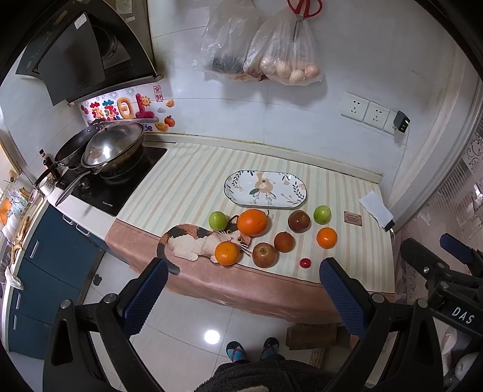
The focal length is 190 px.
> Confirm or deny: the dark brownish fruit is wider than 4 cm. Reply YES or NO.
YES
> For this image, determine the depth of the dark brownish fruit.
approximately 47.2 cm
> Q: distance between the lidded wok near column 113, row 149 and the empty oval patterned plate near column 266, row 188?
approximately 59.6 cm
